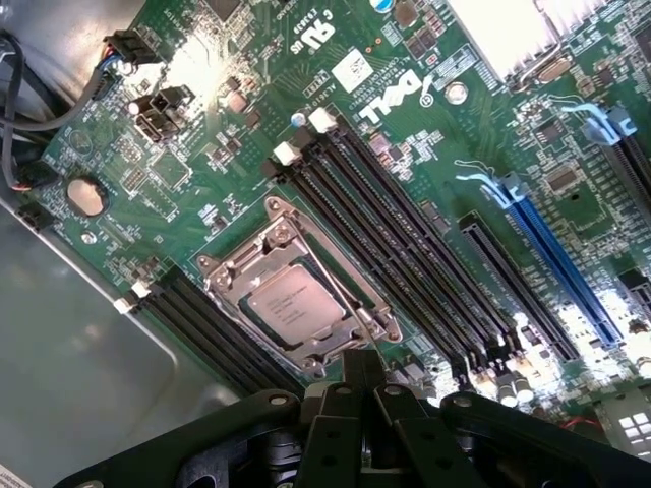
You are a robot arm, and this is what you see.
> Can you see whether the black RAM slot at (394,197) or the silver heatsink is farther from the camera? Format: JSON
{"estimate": "black RAM slot"}
